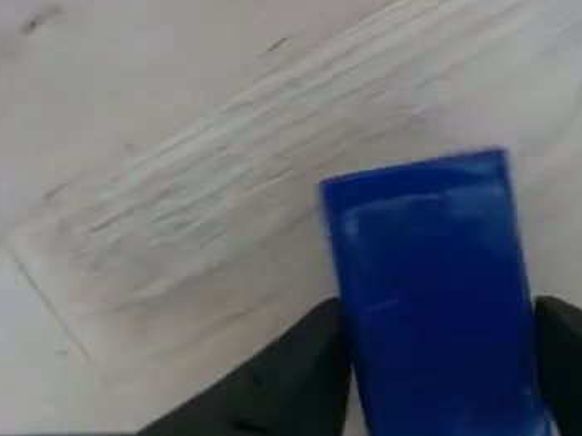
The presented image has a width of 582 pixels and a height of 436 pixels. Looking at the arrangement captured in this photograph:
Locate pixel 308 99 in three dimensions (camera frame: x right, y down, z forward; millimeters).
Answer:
(3, -20, 92)

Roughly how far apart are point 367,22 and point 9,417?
0.091 metres

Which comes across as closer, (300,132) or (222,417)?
(222,417)

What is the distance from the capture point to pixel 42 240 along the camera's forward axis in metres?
0.098

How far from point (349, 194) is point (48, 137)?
0.050 m

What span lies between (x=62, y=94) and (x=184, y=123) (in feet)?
0.065

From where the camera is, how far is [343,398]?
0.304ft

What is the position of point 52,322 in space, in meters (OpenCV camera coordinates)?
(-0.040, 0.018, 0.099)

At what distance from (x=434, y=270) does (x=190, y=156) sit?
0.045 meters

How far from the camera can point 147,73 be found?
0.094 m

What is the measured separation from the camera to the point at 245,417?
0.207 feet

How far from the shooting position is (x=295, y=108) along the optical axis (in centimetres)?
9.3

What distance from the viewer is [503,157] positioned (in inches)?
3.34

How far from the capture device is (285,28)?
0.092 metres

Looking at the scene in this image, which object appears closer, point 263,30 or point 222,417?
point 222,417

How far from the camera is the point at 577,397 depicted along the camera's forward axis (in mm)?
78

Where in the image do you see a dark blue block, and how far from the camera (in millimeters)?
[427, 251], 86 millimeters
